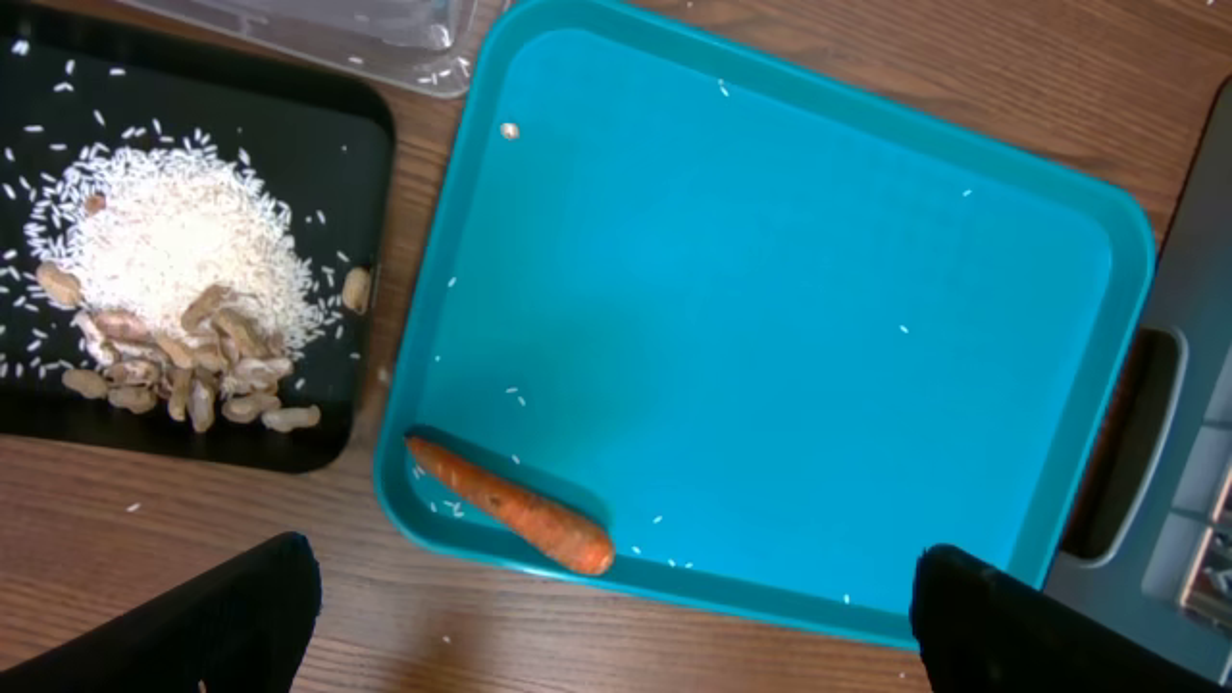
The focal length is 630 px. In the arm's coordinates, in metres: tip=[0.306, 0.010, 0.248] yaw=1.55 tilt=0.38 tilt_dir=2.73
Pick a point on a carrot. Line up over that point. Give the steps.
Carrot: pixel (570, 539)
Going straight down, the gripper lands at: (545, 359)
Gap right in the picture ≈ 0.013 m
Gap up in the picture ≈ -0.093 m
Picture right, in the arm's axes = (cos(yaw), sin(yaw)) = (cos(1.55), sin(1.55)) = (0.021, 1.000)
Picture up, in the arm's axes = (-sin(yaw), cos(yaw)) = (-1.000, 0.021)
Move = gap right · picture right + gap up · picture up = 0.013 · (0.021, 1.000) + (-0.093) · (-1.000, 0.021) = (0.093, 0.011) m
Target = tip + move = (0.306, 0.010) + (0.093, 0.011) = (0.399, 0.021) m
Length of the move = √(0.093² + 0.011²) = 0.094 m
Lined up before moving (within 0.02 m)? 0.094 ≥ 0.02, so no
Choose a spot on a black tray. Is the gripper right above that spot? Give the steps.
Black tray: pixel (289, 112)
Going straight down, the gripper lands at: (545, 359)
Gap right in the picture ≈ -0.126 m
Gap up in the picture ≈ 0.124 m
Picture right, in the arm's axes = (cos(yaw), sin(yaw)) = (cos(1.55), sin(1.55)) = (0.021, 1.000)
Picture up, in the arm's axes = (-sin(yaw), cos(yaw)) = (-1.000, 0.021)
Move = gap right · picture right + gap up · picture up = -0.126 · (0.021, 1.000) + 0.124 · (-1.000, 0.021) = (-0.127, -0.123) m
Target = tip + move = (0.306, 0.010) + (-0.127, -0.123) = (0.179, -0.113) m
Length of the move = √((-0.127)² + (-0.123)²) = 0.177 m
Lined up (within 0.02 m)? 0.177 ≥ 0.02, so no
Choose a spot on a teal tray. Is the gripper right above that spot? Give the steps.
Teal tray: pixel (794, 295)
Going straight down, the gripper lands at: (545, 359)
Gap right in the picture ≈ 0.142 m
Gap up in the picture ≈ 0.036 m
Picture right, in the arm's axes = (cos(yaw), sin(yaw)) = (cos(1.55), sin(1.55)) = (0.021, 1.000)
Picture up, in the arm's axes = (-sin(yaw), cos(yaw)) = (-1.000, 0.021)
Move = gap right · picture right + gap up · picture up = 0.142 · (0.021, 1.000) + 0.036 · (-1.000, 0.021) = (-0.033, 0.143) m
Target = tip + move = (0.306, 0.010) + (-0.033, 0.143) = (0.273, 0.153) m
Length of the move = √((-0.033)² + 0.143²) = 0.147 m
Lined up (within 0.02 m)? 0.147 ≥ 0.02, so no
